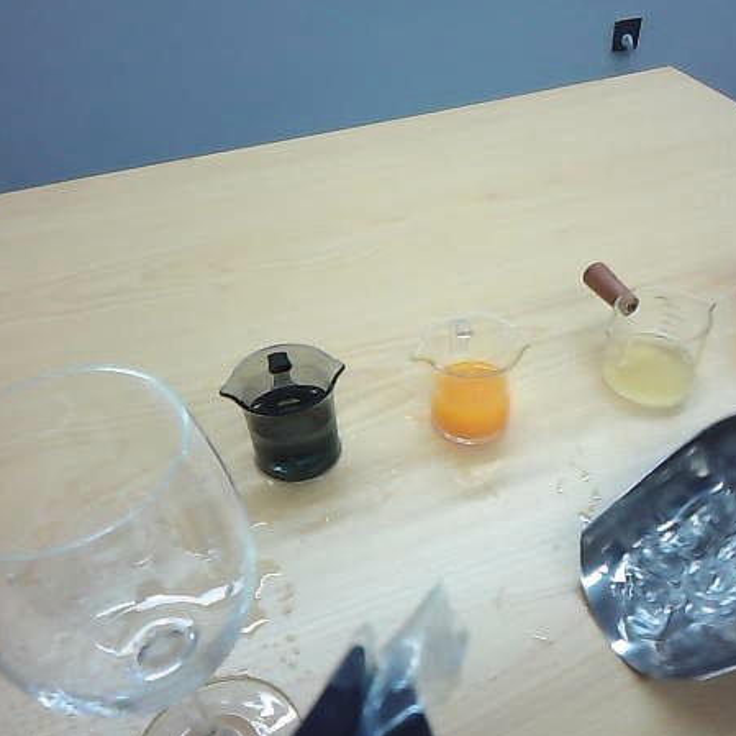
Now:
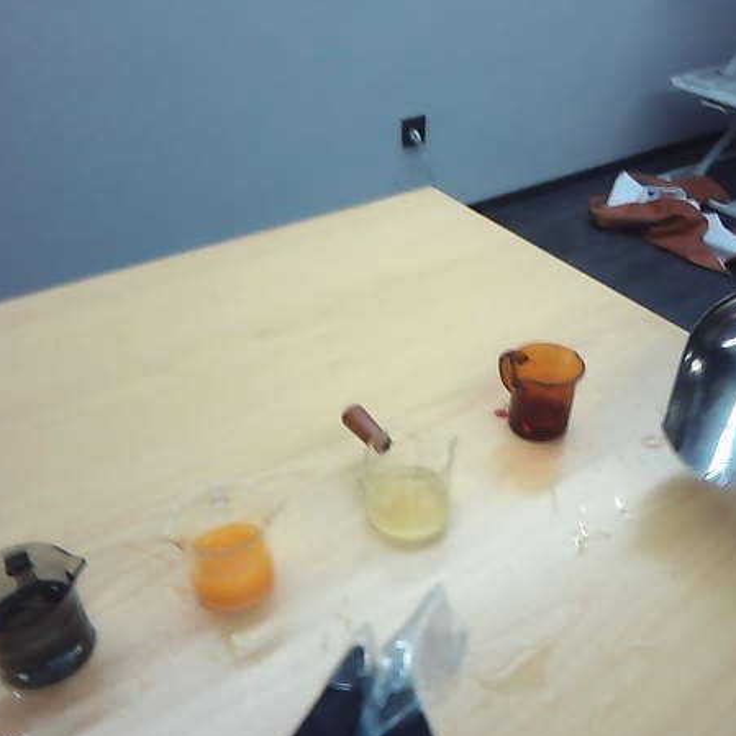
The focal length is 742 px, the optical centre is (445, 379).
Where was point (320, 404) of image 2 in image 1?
[552, 266]
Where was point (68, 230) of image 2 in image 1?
[282, 116]
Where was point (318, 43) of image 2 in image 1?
out of view
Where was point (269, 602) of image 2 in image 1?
[503, 442]
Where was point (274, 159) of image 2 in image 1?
[481, 57]
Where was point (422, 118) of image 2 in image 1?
[637, 21]
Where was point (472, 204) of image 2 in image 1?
hidden
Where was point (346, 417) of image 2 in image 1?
[588, 274]
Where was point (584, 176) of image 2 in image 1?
out of view
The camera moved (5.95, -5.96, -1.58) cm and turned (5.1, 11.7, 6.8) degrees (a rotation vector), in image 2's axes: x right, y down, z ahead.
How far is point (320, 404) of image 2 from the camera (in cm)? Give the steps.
Match in image 1: (552, 266)
Lens distortion: small
Corrected for the turn = (552, 266) rotated by (-5.1, -11.7, -6.8) degrees = (390, 331)
Disparity in y = 331 - 404 = -73 px
Pixels from centre = 331 - 379 = -48 px
Depth = (focal length · move down - pixels from centre · move ahead) / disparity = (742 · (-5.96) - (-48) · (-1.58)) / (-73) = (-4422.32 - 75.84) / (-73) = -4498.16 / (-73) = 61.6 cm
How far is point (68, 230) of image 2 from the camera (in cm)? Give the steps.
Match in image 1: (282, 116)
Lens distortion: small
Corrected for the turn = (282, 116) rotated by (-5.1, -11.7, -6.8) degrees = (92, 203)
Disparity in y = 203 - 230 = -27 px
Pixels from centre = 203 - 379 = -176 px
Depth = (focal length · move down - pixels from centre · move ahead) / disparity = (742 · (-5.96) - (-176) · (-1.58)) / (-27) = (-4422.32 - 278.08) / (-27) = -4700.4 / (-27) = 174.1 cm
